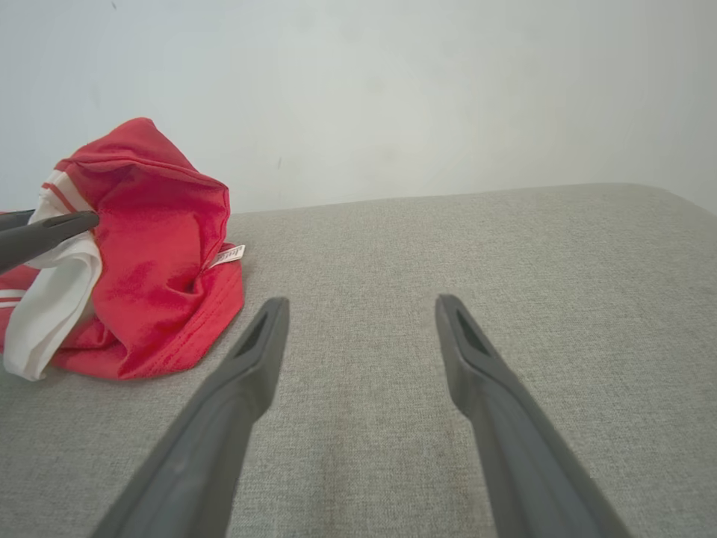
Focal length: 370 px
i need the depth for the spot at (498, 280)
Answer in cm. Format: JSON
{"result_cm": 25.0}
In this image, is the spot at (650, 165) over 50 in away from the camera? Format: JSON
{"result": false}
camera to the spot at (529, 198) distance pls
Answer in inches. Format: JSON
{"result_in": 15.2}
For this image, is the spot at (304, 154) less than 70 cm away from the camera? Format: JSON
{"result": true}
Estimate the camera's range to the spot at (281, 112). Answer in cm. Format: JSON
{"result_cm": 55.4}
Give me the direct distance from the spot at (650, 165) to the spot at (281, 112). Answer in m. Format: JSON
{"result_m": 0.597}
